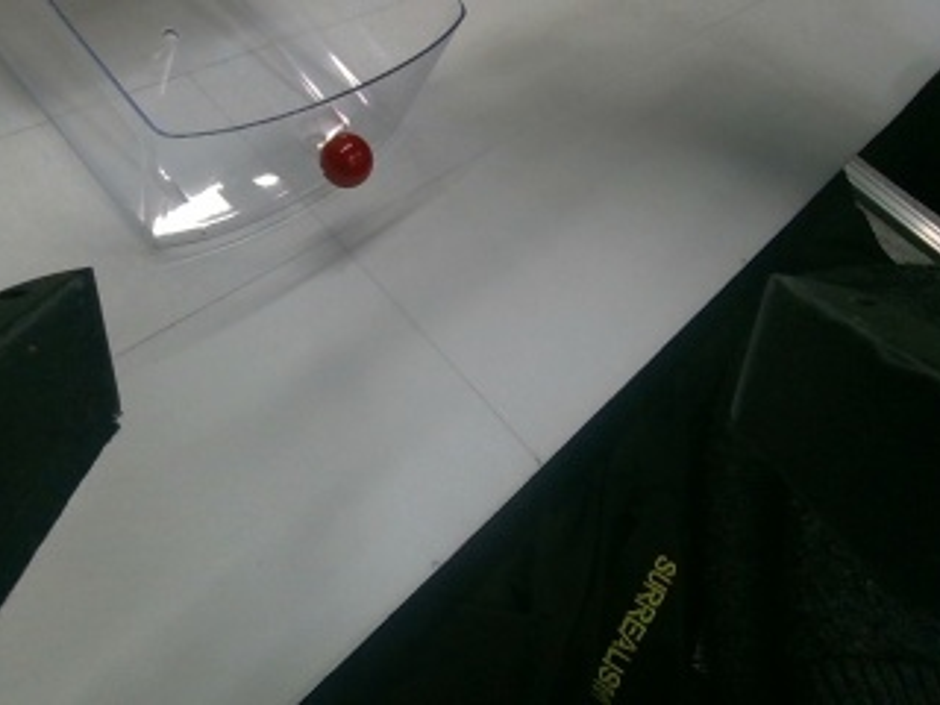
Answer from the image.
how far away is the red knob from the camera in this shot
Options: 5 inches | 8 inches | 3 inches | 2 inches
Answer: 8 inches
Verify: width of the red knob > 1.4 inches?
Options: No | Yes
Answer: No
